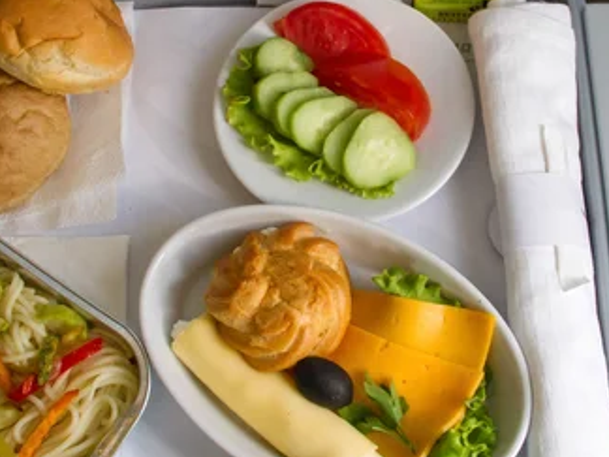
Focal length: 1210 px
Query: Can you tell how far the yellow cheese slice at pixel (279, 410) is from the camera, in millimetres?
Result: The scene depth at the yellow cheese slice at pixel (279, 410) is 503 millimeters.
Query: Quick check: how far is the white paper napkin at pixel (547, 239) from the white ceramic plate at pixel (365, 262), in millimetres?
Result: The actual distance between the white paper napkin at pixel (547, 239) and the white ceramic plate at pixel (365, 262) is close to 80 millimeters.
Query: Tell me how far into the scene the white paper napkin at pixel (547, 239) sits, measured from the camera. Measure in millimetres.
Result: The white paper napkin at pixel (547, 239) lies at roughly 526 millimeters from the camera.
Query: What distance is the round bread bun at pixel (47, 25) from the camera at, in millimetres?
Result: Seen from the camera, the round bread bun at pixel (47, 25) lies at a depth of 521 millimeters.
